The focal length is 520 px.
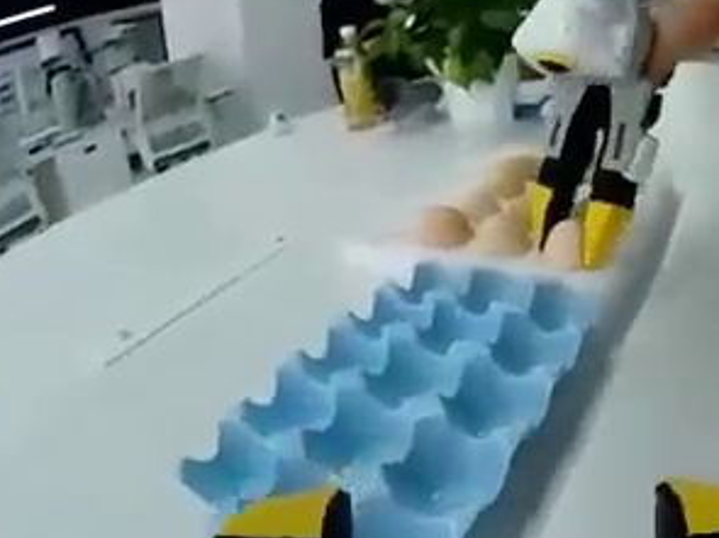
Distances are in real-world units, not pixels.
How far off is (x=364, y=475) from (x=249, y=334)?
212mm

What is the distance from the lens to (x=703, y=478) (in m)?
0.190

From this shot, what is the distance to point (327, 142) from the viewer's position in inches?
37.56

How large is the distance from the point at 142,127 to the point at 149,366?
7.995 ft

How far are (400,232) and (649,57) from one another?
0.820 ft

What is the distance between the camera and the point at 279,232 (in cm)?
58.0

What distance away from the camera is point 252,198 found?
721 millimetres

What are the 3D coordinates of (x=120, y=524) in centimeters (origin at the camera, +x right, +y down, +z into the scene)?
(-14.5, 14.1, 24.6)

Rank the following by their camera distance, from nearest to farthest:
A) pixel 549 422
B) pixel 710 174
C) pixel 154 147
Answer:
1. pixel 549 422
2. pixel 710 174
3. pixel 154 147

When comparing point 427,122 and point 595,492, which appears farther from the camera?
point 427,122

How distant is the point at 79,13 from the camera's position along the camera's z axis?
430.5 cm

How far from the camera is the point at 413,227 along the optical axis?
1.475ft

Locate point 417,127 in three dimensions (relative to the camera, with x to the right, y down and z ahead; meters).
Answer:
(0.104, -0.264, 0.941)

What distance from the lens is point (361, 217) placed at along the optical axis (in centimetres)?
57.3

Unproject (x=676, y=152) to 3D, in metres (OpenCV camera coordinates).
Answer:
(0.430, -0.164, 0.601)

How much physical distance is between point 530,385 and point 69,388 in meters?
0.363

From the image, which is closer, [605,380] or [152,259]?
[605,380]

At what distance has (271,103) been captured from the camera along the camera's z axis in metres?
3.181

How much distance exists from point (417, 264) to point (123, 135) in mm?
2528

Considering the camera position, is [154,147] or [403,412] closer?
[403,412]

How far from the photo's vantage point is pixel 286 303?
43.3cm

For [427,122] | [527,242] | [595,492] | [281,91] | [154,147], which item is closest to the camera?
[595,492]

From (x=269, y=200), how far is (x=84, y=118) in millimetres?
2860
